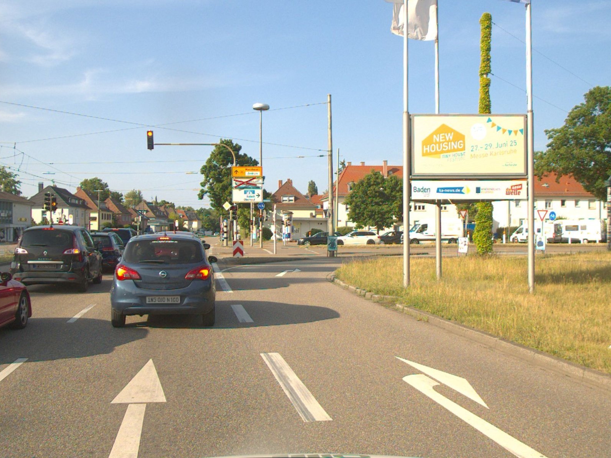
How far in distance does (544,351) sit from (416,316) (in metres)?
4.23

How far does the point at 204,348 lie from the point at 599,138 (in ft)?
173

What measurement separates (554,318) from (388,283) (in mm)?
6137

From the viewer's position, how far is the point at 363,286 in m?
16.9

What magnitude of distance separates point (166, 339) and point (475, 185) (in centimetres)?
991

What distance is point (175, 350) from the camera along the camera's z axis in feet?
26.5

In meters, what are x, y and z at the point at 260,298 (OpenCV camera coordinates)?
(-1.07, 1.59, 14.72)

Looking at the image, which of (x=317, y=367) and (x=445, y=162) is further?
(x=445, y=162)

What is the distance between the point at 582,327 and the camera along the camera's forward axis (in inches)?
414

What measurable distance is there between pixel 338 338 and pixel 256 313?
3.17m

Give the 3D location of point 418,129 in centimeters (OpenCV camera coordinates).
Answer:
(290, -243, 1587)

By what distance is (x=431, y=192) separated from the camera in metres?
15.9

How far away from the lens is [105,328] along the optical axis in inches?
391

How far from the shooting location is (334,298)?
49.5 feet

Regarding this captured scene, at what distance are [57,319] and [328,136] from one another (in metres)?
30.1

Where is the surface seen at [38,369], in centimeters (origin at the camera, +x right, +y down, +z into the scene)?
(-296, 149, 677)

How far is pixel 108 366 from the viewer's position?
699 cm

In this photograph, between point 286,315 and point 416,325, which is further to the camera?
point 286,315

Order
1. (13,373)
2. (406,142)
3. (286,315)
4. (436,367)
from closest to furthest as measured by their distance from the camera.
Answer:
(13,373) → (436,367) → (286,315) → (406,142)

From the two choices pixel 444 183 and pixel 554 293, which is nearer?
pixel 554 293

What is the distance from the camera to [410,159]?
16.2 meters

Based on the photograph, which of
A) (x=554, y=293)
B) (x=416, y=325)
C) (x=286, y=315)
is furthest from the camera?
(x=554, y=293)

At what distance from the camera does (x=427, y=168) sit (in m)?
15.9
